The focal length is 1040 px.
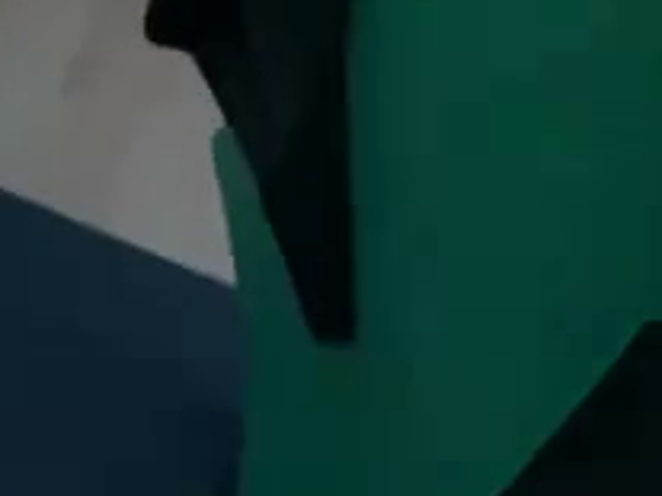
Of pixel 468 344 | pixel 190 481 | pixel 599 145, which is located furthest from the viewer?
pixel 190 481

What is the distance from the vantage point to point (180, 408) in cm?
40.0

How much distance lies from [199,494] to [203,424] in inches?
0.98

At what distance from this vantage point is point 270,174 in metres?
0.187

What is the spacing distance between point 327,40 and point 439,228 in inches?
2.08

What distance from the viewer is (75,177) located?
1.462 feet

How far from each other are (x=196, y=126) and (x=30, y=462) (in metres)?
0.143

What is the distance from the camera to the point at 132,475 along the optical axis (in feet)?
1.283

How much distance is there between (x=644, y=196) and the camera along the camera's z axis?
101 millimetres

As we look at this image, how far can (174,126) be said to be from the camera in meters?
0.454

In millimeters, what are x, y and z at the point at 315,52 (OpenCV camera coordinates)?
(-2, -34, 184)

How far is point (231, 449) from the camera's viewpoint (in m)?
0.392

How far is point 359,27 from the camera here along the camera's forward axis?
176 mm

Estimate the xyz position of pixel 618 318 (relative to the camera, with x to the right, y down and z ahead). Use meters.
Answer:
(0.030, 0.008, 0.107)

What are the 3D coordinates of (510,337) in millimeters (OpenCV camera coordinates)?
(22, 11, 130)

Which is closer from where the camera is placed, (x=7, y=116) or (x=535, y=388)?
(x=535, y=388)

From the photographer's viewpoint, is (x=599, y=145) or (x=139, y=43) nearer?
(x=599, y=145)

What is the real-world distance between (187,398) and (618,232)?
0.311m

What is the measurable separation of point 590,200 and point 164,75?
375 millimetres

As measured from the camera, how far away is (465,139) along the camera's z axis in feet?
0.449

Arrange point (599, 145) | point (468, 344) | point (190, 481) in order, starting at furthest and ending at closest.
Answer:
point (190, 481)
point (468, 344)
point (599, 145)

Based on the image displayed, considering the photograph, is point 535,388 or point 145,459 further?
point 145,459

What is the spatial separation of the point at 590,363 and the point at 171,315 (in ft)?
1.036
